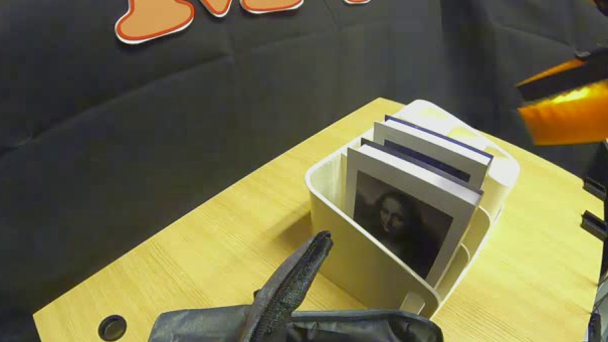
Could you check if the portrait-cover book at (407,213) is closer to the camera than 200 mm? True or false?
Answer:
False
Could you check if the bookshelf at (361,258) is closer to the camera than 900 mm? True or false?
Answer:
True
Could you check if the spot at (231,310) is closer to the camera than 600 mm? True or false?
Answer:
True
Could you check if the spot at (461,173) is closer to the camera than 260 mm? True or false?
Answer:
False
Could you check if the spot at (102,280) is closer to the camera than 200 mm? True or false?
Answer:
False
